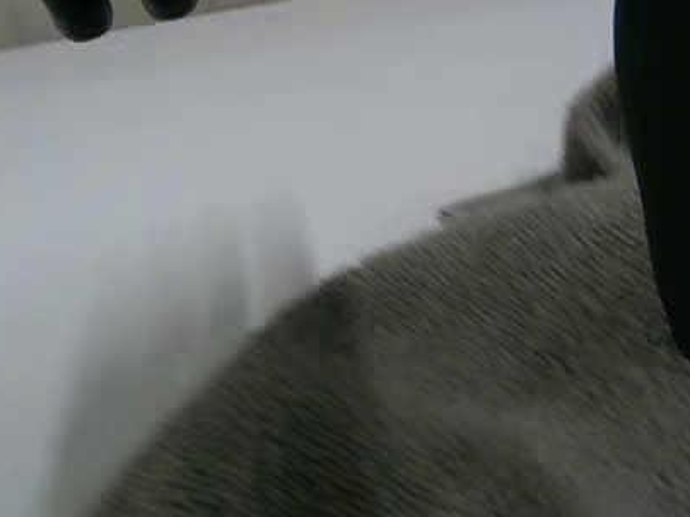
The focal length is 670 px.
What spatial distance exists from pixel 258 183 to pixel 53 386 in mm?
155

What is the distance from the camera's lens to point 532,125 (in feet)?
1.295

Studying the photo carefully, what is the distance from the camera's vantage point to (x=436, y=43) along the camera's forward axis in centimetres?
52.5

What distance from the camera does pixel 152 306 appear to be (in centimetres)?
30.2

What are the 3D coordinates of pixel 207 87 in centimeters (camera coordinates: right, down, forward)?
(-10.4, -13.0, 50.8)

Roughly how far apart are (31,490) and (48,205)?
0.202m

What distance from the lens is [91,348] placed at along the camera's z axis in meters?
0.286

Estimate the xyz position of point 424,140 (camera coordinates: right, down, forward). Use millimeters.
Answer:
(47, -70, 394)

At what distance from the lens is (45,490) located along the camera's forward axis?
232 millimetres

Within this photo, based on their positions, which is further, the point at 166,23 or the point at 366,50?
the point at 166,23

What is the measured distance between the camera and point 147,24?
66.7 cm

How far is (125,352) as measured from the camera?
0.280 meters

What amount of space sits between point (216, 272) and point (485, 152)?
0.542 ft

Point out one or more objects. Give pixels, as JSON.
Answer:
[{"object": "towel", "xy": [513, 456]}]

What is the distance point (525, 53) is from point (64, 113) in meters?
0.347

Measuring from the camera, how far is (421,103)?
43.8cm

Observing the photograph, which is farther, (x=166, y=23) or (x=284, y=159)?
(x=166, y=23)

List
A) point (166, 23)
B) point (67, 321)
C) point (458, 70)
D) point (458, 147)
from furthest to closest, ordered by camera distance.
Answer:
point (166, 23) > point (458, 70) > point (458, 147) > point (67, 321)
